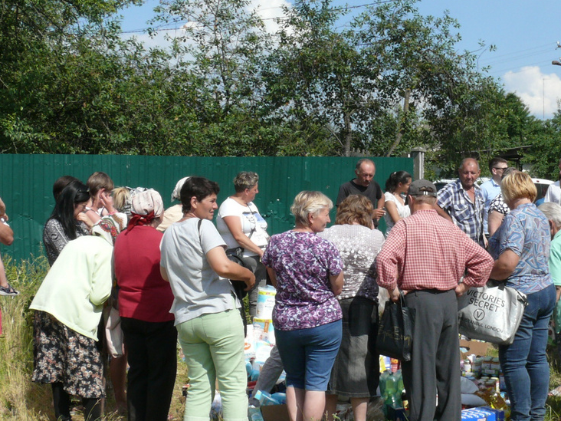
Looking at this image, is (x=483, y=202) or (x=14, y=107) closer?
(x=483, y=202)

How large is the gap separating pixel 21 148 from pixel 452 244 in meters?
10.7

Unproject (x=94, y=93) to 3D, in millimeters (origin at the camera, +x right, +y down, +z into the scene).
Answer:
(-3172, -2016, 14790)

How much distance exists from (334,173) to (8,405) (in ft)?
23.6

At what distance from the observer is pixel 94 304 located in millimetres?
5403

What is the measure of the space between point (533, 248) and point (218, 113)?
10545 millimetres

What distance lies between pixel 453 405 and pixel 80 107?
36.8ft

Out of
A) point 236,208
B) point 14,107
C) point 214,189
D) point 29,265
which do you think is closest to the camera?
point 214,189

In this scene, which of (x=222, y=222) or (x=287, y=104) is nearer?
(x=222, y=222)

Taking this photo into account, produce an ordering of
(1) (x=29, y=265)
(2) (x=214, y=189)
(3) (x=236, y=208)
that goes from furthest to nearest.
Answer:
(1) (x=29, y=265)
(3) (x=236, y=208)
(2) (x=214, y=189)

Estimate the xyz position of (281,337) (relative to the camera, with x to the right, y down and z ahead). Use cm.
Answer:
(1, 76, 502)

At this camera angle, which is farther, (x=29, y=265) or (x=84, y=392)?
(x=29, y=265)

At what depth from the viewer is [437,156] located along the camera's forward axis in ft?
53.5

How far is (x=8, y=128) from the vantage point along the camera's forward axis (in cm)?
1379

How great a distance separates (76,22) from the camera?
14.8 meters

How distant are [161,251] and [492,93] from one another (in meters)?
12.5

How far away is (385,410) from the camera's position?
5818 millimetres

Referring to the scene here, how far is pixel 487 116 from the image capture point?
1630 centimetres

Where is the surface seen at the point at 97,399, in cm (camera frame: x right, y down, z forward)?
(-116, 121, 553)

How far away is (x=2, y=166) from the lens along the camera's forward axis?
1053 cm

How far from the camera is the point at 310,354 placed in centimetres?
500

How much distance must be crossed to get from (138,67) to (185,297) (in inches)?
430

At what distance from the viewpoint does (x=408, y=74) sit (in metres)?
15.9
